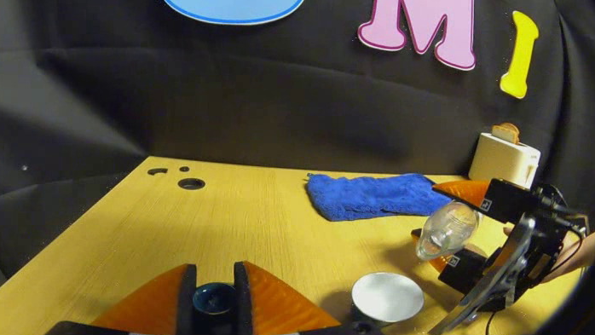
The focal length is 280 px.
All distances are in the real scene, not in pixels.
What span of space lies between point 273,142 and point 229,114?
12.1cm

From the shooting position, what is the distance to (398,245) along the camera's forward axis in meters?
0.417

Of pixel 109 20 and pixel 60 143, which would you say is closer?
pixel 109 20

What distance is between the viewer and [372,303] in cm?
25.5

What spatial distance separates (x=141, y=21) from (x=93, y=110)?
0.840 feet

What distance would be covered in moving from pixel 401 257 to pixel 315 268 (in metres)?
0.146

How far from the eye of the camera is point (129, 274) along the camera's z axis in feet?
0.807

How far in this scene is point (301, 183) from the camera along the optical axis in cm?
61.4

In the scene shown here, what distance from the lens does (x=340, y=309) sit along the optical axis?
0.894 feet

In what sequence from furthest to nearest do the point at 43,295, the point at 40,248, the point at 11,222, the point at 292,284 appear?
the point at 40,248 → the point at 11,222 → the point at 292,284 → the point at 43,295

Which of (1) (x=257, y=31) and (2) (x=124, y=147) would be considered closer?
(1) (x=257, y=31)

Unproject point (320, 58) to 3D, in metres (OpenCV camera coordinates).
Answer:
(0.059, -0.240, 0.505)

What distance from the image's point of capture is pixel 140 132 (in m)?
0.530

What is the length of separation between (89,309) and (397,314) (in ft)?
1.001

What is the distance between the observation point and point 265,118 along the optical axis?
56.5cm

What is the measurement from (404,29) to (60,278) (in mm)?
745

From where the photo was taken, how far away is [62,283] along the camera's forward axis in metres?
0.187

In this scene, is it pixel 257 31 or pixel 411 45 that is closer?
pixel 257 31

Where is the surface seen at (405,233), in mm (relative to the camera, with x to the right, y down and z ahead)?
(201, 134, 454)

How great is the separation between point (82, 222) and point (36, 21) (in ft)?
1.684

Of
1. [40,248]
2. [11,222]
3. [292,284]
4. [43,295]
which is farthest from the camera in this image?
[40,248]

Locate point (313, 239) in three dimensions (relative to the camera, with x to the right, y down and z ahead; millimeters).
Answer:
(30, 125, 415)

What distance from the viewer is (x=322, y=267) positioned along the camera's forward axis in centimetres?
34.9
